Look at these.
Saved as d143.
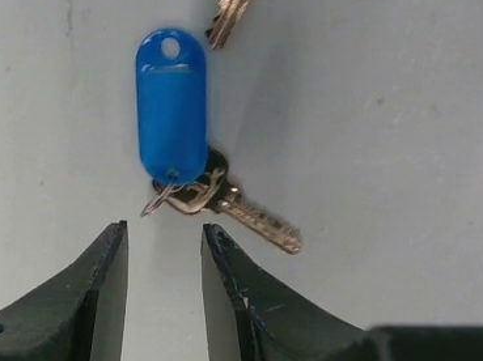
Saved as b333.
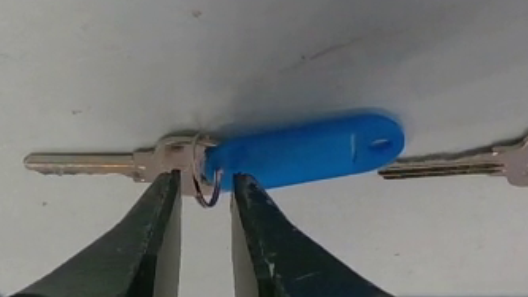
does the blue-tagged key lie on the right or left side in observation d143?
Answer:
left
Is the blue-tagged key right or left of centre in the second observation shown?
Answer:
right
